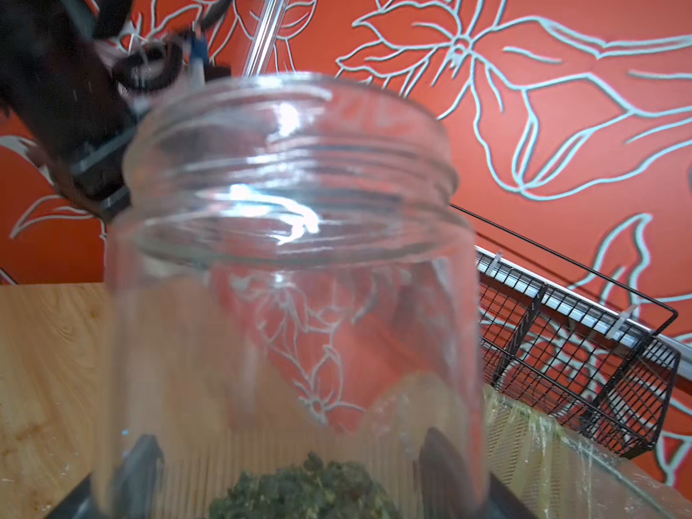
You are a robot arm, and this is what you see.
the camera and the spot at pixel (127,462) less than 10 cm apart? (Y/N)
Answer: Y
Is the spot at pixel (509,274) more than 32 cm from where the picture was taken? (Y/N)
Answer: Y
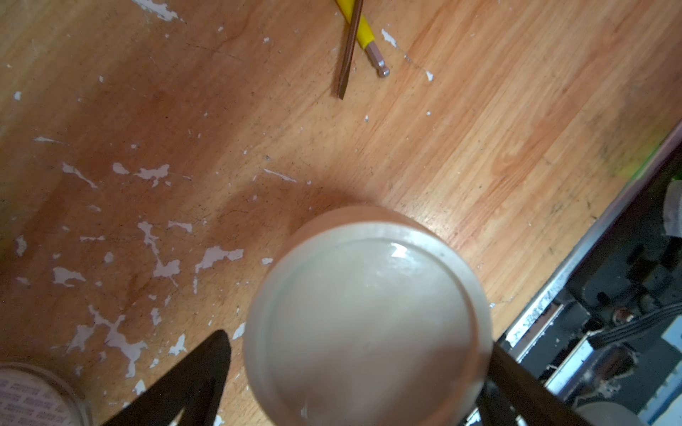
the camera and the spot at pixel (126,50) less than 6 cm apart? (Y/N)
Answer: N
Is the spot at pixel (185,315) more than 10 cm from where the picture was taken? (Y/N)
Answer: Y
